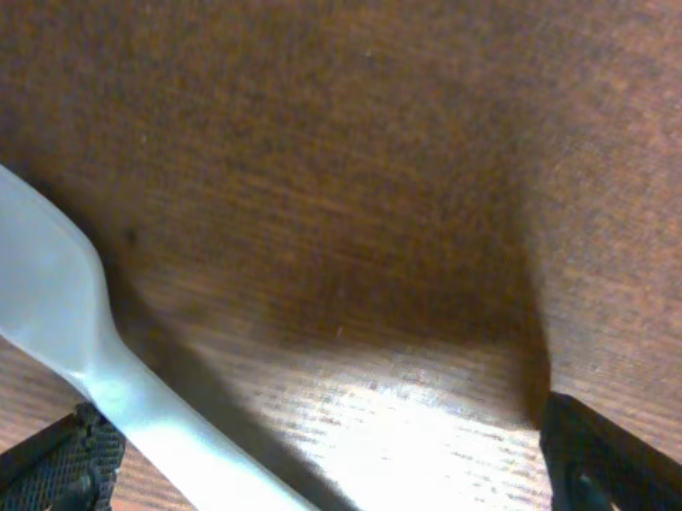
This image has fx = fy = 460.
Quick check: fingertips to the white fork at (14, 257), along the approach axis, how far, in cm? ~0.6 centimeters.
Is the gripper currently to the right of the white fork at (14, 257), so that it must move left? Yes.
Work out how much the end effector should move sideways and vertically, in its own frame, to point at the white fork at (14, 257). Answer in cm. Left by 5.7 centimeters, up by 3.5 centimeters.
